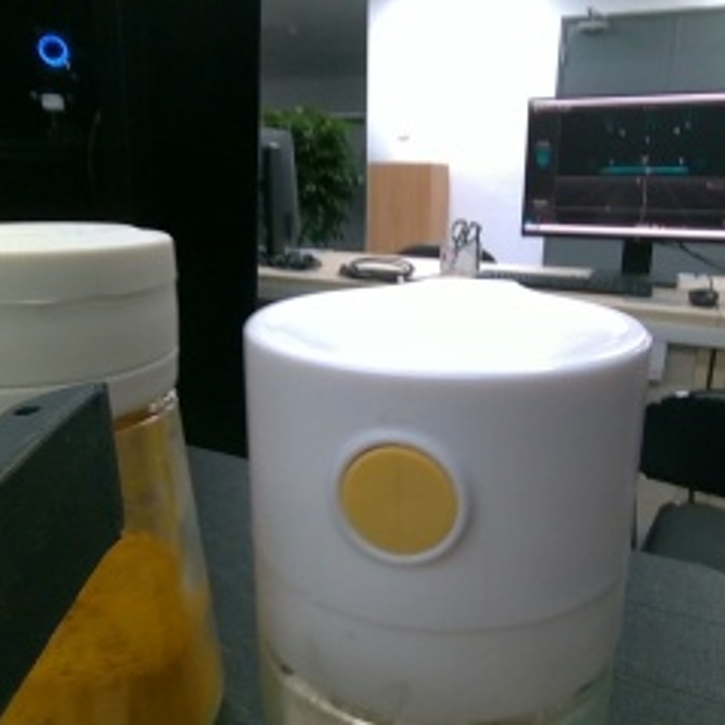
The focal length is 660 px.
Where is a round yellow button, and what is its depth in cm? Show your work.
Location: (444, 495)
Endpoints: (338, 502), (462, 502)
Span in the image = 462 - 338 = 124 px
Physical span ~ 1.7 cm
Depth = focal length * physical span / span in the image = 660 * 1.7 / 124 = 9.0 cm
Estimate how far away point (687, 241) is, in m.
1.629
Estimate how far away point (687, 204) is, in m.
1.607
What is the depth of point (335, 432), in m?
0.091
